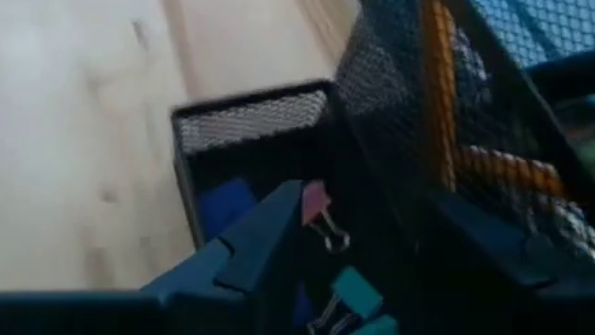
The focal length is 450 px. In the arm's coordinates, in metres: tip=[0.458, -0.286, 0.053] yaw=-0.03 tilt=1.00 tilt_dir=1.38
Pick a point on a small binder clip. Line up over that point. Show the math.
Small binder clip: pixel (316, 198)
Going straight down, the gripper lands at: (319, 263)
Offset right in the picture ≈ -0.002 m
Offset up in the picture ≈ 0.022 m
Picture right, in the arm's axes = (cos(yaw), sin(yaw)) = (cos(-0.03), sin(-0.03)) = (1.000, -0.030)
Picture up, in the arm's axes = (-sin(yaw), cos(yaw)) = (0.030, 1.000)
Move = offset right × picture right + offset up × picture up = -0.002 × (1.000, -0.030) + 0.022 × (0.030, 1.000) = (-0.001, 0.022) m
New position = tip + move = (0.458, -0.286) + (-0.001, 0.022) = (0.457, -0.264) m
Distance to move = √((-0.001)² + 0.022²) = 0.022 m
Lined up already (within 0.02 m)? 0.022 ≥ 0.02, so no
